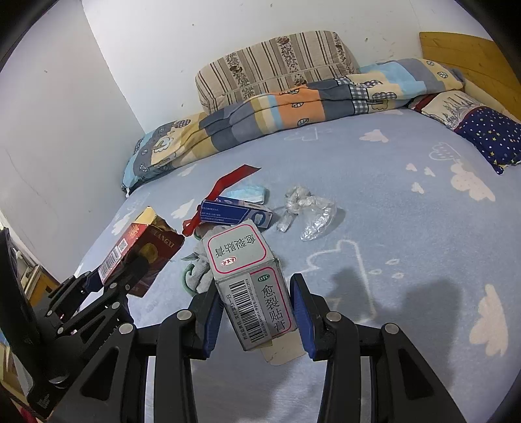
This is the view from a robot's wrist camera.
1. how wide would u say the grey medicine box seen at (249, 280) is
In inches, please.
1.3 in.
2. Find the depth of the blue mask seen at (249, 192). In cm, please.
41.9 cm.
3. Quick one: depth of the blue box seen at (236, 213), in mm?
302 mm.
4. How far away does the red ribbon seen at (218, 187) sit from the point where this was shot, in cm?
28.3 cm.
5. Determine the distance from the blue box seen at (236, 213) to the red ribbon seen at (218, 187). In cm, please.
4.9 cm.
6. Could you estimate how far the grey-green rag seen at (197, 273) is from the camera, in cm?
28.0 cm.
